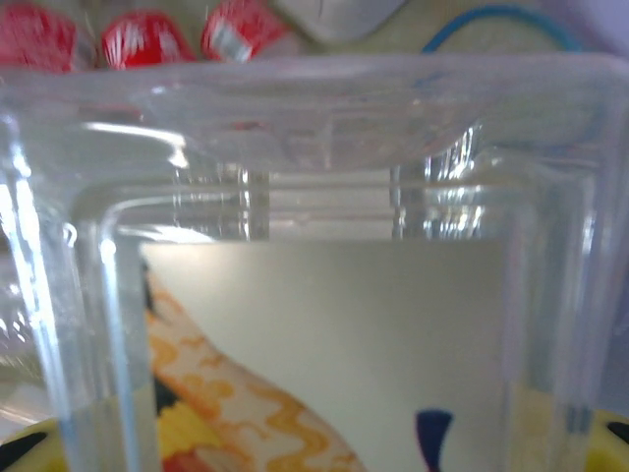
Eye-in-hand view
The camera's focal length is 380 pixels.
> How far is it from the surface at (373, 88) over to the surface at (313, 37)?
7 centimeters
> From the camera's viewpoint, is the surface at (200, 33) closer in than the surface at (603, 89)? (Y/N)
Y
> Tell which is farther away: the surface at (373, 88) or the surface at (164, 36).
The surface at (373, 88)
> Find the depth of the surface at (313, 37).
34 centimeters
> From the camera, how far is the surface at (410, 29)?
36 centimeters
